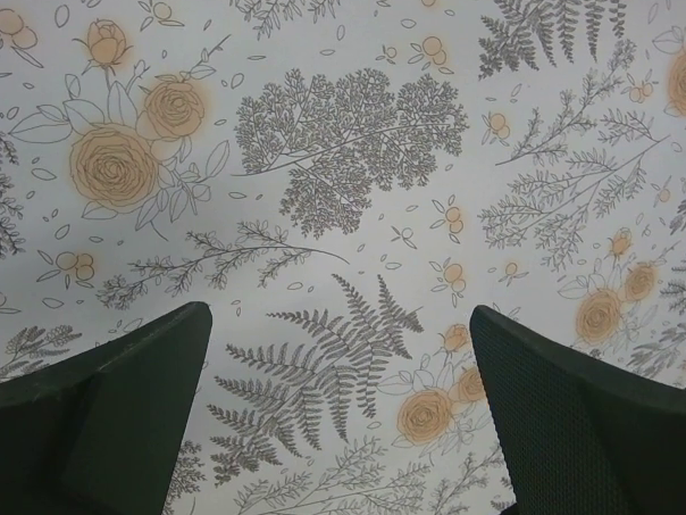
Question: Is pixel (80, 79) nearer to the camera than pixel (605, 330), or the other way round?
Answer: pixel (80, 79)

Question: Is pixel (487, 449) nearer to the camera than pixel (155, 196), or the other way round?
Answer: pixel (155, 196)

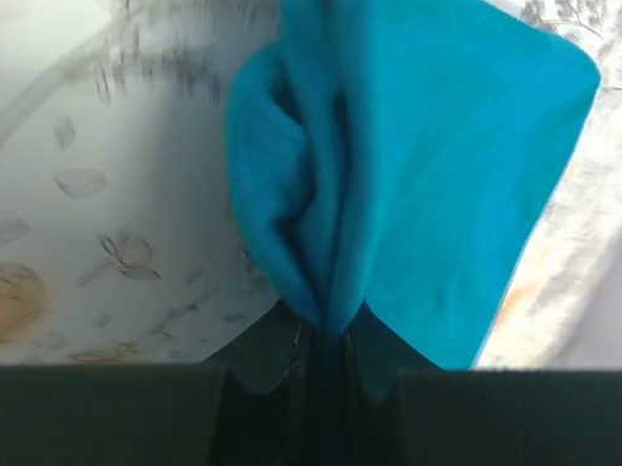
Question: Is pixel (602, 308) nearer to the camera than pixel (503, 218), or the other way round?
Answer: pixel (503, 218)

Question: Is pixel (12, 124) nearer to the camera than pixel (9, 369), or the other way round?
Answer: pixel (9, 369)

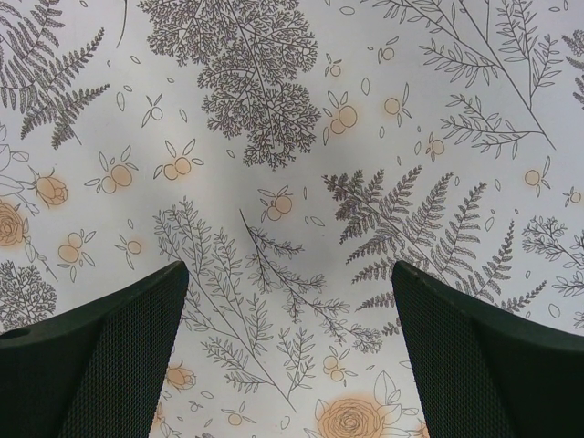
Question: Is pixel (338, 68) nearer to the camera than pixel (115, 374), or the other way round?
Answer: pixel (115, 374)

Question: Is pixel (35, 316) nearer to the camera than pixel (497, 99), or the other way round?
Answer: pixel (497, 99)

